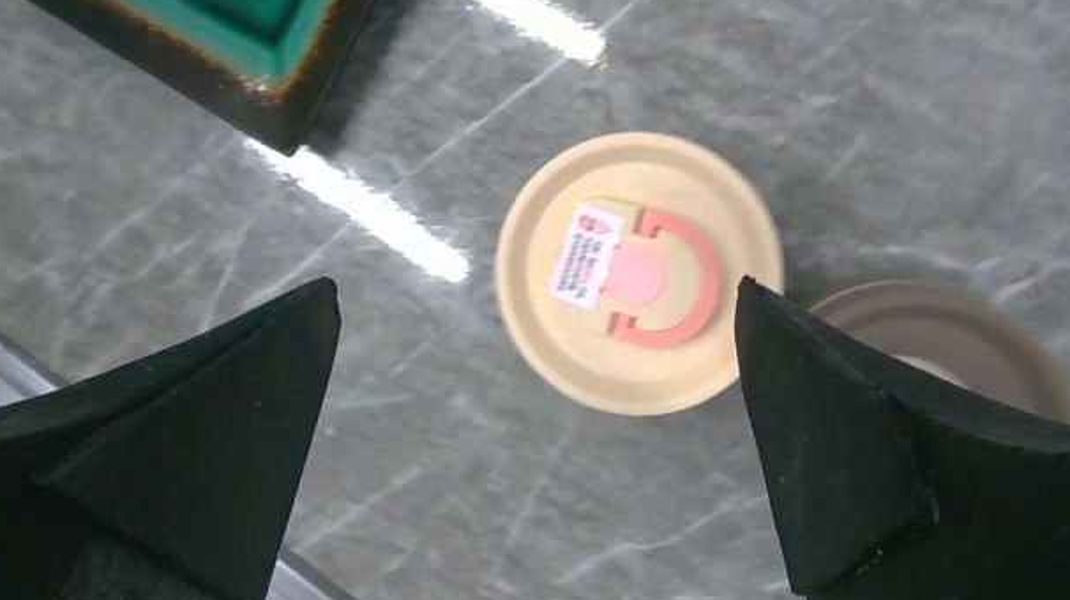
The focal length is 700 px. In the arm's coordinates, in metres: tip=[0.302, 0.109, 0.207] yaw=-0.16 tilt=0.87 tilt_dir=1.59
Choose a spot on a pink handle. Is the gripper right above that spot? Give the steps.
Pink handle: at (652, 219)
Spot straight below the gripper: (614, 249)
Offset right in the picture ≈ 0.015 m
Offset up in the picture ≈ 0.012 m
Picture right, in the arm's axes = (cos(yaw), sin(yaw)) = (cos(-0.16), sin(-0.16)) = (0.987, -0.159)
Picture up, in the arm's axes = (-sin(yaw), cos(yaw)) = (0.159, 0.987)
Move = offset right × picture right + offset up × picture up = 0.015 × (0.987, -0.159) + 0.012 × (0.159, 0.987) = (0.017, 0.009) m
Target = tip + move = (0.302, 0.109) + (0.017, 0.009) = (0.319, 0.118) m
Distance to move = √(0.017² + 0.009²) = 0.019 m
Lined up (within 0.02 m)? 0.019 < 0.02, so yes
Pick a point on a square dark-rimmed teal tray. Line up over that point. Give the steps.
Square dark-rimmed teal tray: at (244, 22)
Spot straight below the gripper: (614, 249)
Offset right in the picture ≈ -0.201 m
Offset up in the picture ≈ 0.112 m
Picture right, in the arm's axes = (cos(yaw), sin(yaw)) = (cos(-0.16), sin(-0.16)) = (0.987, -0.159)
Picture up, in the arm's axes = (-sin(yaw), cos(yaw)) = (0.159, 0.987)
Move = offset right × picture right + offset up × picture up = -0.201 × (0.987, -0.159) + 0.112 × (0.159, 0.987) = (-0.181, 0.143) m
Target = tip + move = (0.302, 0.109) + (-0.181, 0.143) = (0.121, 0.252) m
Distance to move = √((-0.181)² + 0.143²) = 0.231 m
Lined up before moving (within 0.02 m)? 0.231 ≥ 0.02, so no
